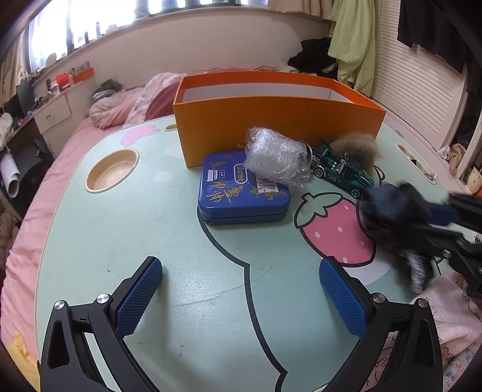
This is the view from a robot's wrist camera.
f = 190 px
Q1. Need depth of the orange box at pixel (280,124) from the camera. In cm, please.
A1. 15.8 cm

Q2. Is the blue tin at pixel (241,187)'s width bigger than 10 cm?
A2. no

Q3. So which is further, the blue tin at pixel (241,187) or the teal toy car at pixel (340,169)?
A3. the teal toy car

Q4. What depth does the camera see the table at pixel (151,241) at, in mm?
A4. 125 mm

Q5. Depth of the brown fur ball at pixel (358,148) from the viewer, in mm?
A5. 143 mm

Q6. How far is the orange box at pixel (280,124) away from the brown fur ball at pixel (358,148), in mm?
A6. 78 mm

